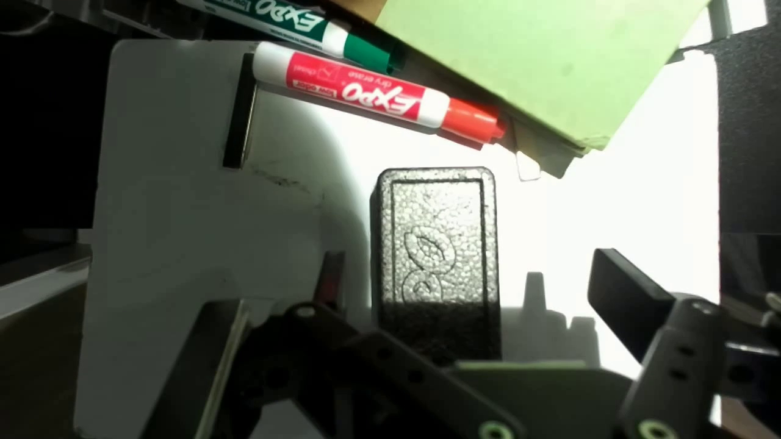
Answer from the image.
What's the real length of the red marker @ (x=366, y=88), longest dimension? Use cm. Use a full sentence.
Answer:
The true length of the red marker @ (x=366, y=88), not its pixel size, is 12 cm.
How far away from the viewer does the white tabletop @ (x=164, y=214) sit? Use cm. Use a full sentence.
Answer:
The distance between the lens and the white tabletop is 23 cm.
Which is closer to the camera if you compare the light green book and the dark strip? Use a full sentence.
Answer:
When the light green book and the dark strip are compared by distance to the camera, the closer is the light green book.
